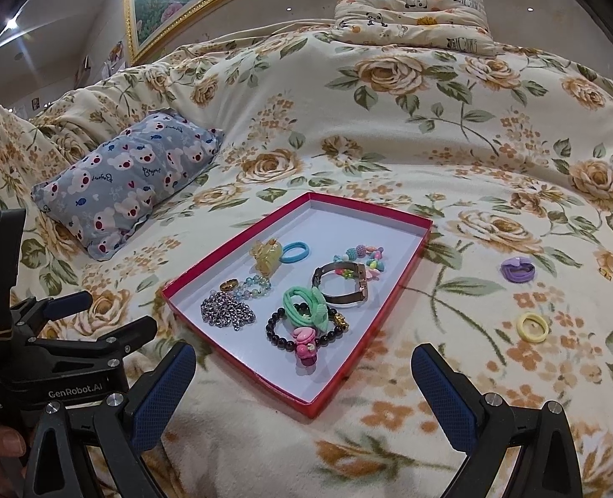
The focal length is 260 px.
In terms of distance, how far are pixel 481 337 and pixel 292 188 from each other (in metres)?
0.49

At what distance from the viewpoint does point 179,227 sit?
1.673ft

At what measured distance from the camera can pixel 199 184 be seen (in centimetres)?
71.5

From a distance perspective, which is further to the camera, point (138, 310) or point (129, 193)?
point (129, 193)

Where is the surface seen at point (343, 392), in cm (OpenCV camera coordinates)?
(2.8, 10.7, 17.2)

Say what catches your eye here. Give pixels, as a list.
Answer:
- yellow hair tie (531, 327)
- green hair tie (306, 309)
- purple hair tie (518, 270)
- folded panda-print blanket (415, 17)
- red tray (338, 289)
- black bead bracelet (278, 340)

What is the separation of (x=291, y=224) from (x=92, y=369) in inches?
13.56

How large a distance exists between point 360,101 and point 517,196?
1.348 ft

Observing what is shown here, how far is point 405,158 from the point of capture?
0.55 m

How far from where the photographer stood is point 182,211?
0.60m

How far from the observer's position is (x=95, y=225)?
0.47m

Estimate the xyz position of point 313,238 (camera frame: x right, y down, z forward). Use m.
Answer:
(0.010, -0.015, 0.365)

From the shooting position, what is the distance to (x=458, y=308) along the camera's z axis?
224 millimetres

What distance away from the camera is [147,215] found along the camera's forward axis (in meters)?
0.62

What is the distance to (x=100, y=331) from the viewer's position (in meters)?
0.29

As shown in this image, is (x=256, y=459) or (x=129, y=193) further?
(x=129, y=193)

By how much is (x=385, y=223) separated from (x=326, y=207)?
0.341 ft
